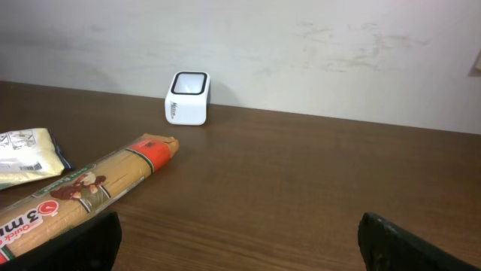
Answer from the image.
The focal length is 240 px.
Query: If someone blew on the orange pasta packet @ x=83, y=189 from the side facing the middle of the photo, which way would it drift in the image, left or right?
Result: Left
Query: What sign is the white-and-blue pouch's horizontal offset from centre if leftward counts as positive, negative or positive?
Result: Positive
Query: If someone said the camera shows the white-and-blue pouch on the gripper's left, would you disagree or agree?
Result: Agree
